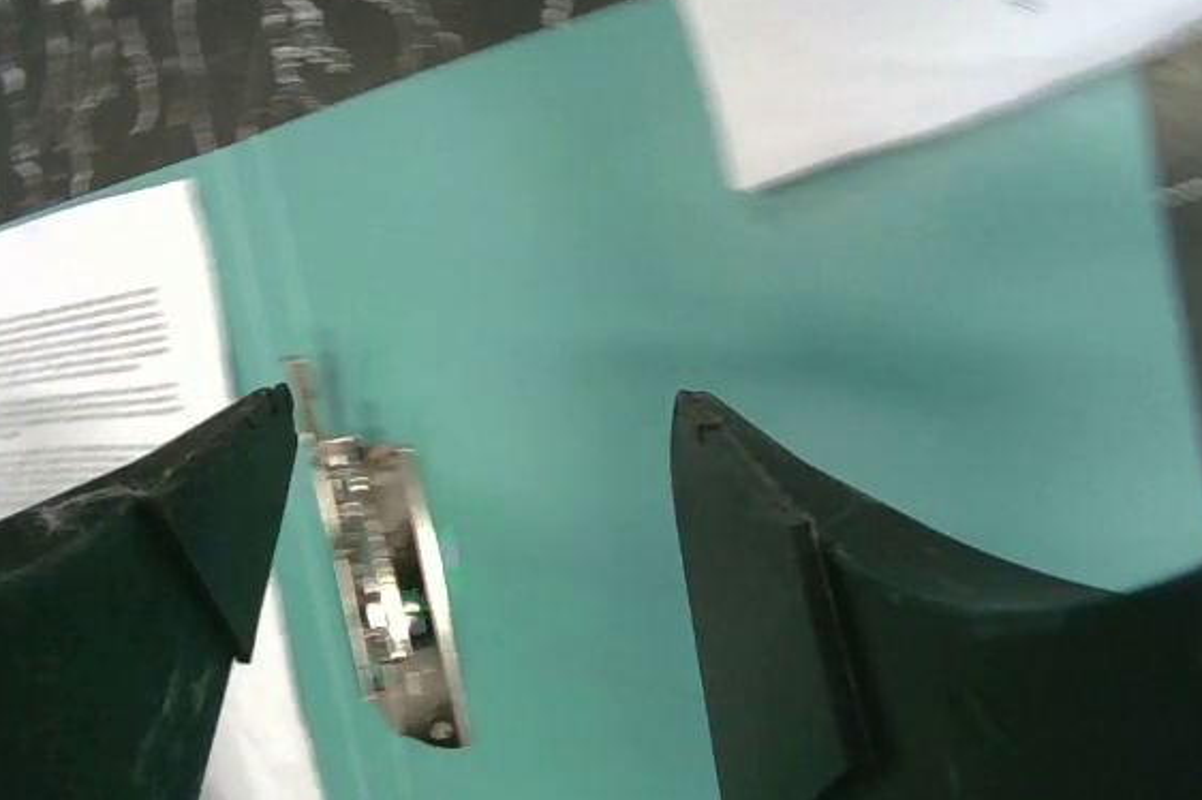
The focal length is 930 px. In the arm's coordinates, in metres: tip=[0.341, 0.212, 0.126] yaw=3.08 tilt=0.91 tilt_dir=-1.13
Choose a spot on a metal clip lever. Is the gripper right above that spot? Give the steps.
Metal clip lever: pixel (366, 480)
Where the gripper would land: (702, 334)
Offset right in the image ≈ -0.103 m
Offset up in the image ≈ -0.050 m
Image right, in the arm's axes = (cos(yaw), sin(yaw)) = (cos(3.08), sin(3.08)) = (-0.998, 0.062)
Image up, in the arm's axes = (-sin(yaw), cos(yaw)) = (-0.062, -0.998)
Move = offset right × image right + offset up × image up = -0.103 × (-0.998, 0.062) + (-0.050) × (-0.062, -0.998) = (0.106, 0.044) m
Target = tip + move = (0.341, 0.212) + (0.106, 0.044) = (0.447, 0.256) m
Length of the move = √(0.106² + 0.044²) = 0.115 m
Lined up (within 0.02 m)? 0.115 ≥ 0.02, so no
